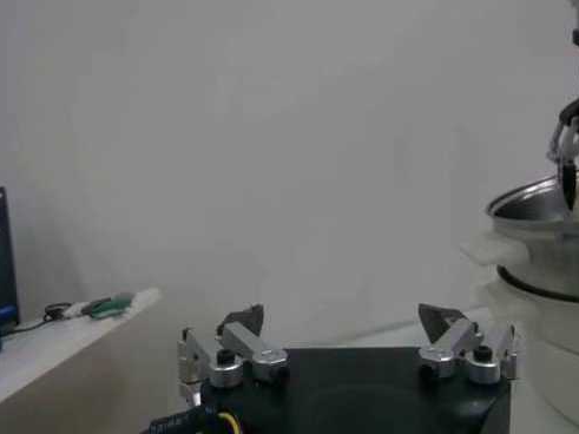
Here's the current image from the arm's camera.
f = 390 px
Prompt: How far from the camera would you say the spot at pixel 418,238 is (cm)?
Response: 69.7 cm.

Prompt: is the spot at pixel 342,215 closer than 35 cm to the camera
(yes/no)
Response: no

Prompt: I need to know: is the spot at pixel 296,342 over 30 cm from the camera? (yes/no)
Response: yes

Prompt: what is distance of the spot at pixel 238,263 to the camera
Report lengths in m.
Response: It's about 0.768 m away.

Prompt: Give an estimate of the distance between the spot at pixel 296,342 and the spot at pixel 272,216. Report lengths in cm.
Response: The distance is about 25.7 cm.

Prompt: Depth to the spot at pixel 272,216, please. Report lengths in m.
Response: The spot at pixel 272,216 sits about 0.741 m away.

